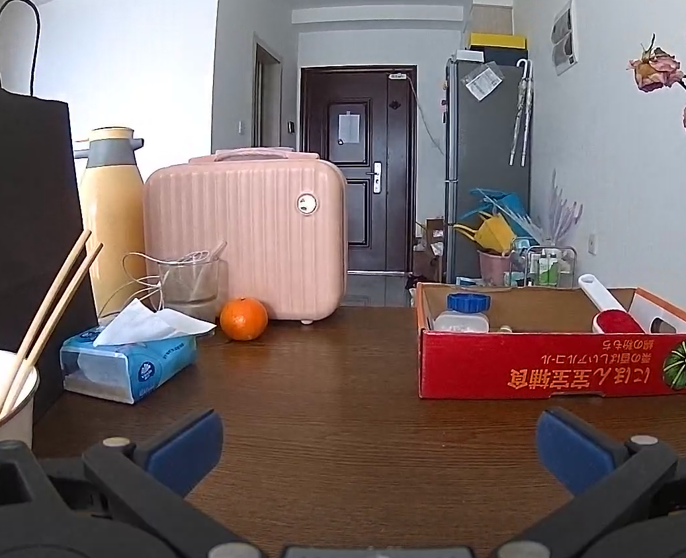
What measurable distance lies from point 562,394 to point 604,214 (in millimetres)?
1649

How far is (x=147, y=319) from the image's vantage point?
1.512ft

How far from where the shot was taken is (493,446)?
1.244ft

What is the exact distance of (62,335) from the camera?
1.578ft

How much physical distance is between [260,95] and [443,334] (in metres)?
3.984

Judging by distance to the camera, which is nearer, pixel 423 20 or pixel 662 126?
pixel 662 126

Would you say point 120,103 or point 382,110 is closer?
point 120,103

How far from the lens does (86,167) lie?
0.742m

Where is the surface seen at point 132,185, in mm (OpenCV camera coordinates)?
(-347, -153, 752)

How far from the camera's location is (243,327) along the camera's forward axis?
0.643 m

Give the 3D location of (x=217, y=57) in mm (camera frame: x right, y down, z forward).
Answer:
(-804, -1382, 2816)

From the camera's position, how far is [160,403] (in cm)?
46.4

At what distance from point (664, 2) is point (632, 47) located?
0.975 ft

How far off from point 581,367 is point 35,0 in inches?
161.37

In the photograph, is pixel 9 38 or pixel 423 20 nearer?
pixel 9 38

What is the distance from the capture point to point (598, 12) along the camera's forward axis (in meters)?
1.697

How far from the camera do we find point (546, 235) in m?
2.695

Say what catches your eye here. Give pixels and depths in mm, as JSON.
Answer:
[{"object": "blue cap", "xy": [469, 302], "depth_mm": 587}, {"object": "tissue pack", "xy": [129, 362], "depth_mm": 446}, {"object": "dark wooden desk", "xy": [331, 412], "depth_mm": 454}, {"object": "red cardboard box", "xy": [565, 376], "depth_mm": 448}, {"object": "white-handled red brush", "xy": [615, 315], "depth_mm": 540}]
